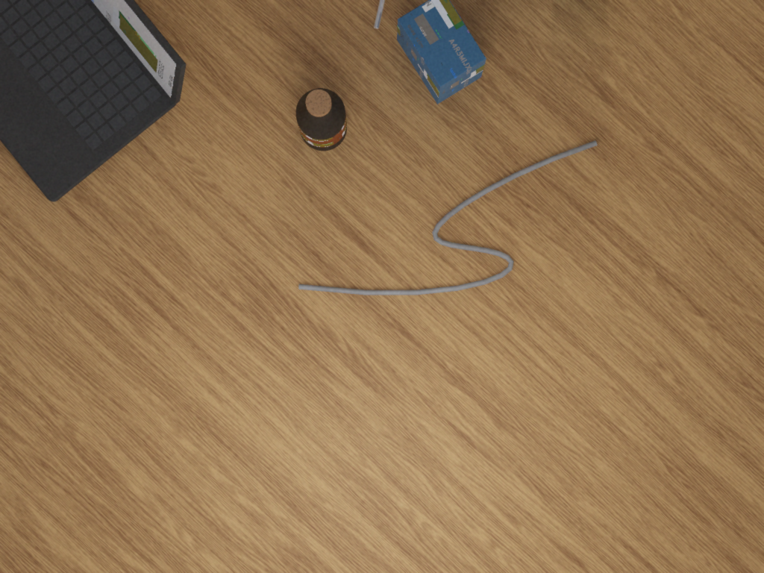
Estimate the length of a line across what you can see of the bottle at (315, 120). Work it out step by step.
Actual span ~ 5.8 cm
Edge pixels: (298, 124), (345, 114)
Span in pixels = sqrt((345 - 298)**2 + (124 - 114)**2) = 48 px
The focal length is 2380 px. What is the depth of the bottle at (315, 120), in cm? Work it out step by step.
Distance from the camera = focal length * actual span / span in pixels = 2380 * 5.8 / 48 = 287.6 cm
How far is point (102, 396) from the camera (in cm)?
298.7
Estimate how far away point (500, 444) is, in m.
2.983
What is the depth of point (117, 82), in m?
2.998
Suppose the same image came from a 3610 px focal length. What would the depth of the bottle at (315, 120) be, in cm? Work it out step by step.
Distance from the camera = focal length * actual span / span in pixels = 3610 * 5.8 / 48 = 436.2 cm
